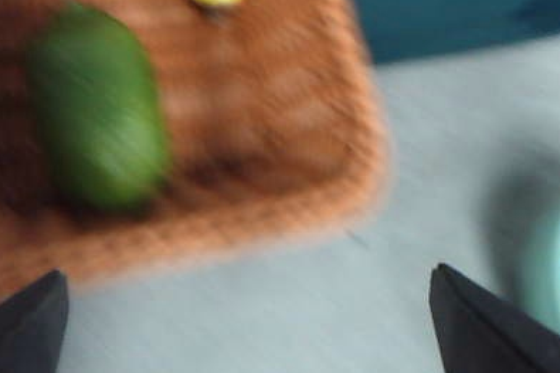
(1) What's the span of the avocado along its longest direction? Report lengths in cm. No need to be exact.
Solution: roughly 9 centimetres
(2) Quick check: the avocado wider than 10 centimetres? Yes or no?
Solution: no
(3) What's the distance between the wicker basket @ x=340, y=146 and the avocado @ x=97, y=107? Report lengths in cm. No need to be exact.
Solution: roughly 11 centimetres
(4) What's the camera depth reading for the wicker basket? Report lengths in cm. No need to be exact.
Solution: roughly 28 centimetres
